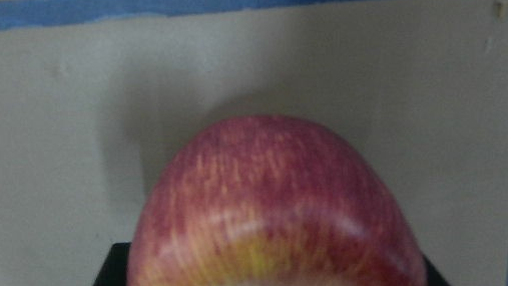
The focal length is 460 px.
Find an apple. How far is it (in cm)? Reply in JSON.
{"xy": [271, 228], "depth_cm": 9.8}
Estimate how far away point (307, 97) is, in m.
0.156
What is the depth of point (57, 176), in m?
0.166
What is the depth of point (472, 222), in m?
0.168
